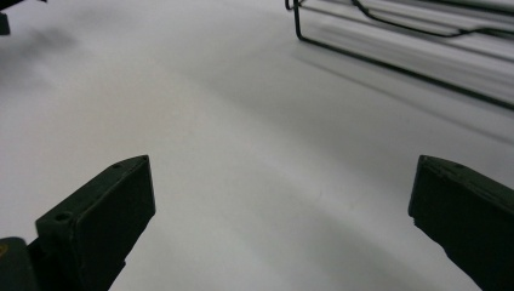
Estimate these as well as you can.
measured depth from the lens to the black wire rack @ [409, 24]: 23.8 centimetres
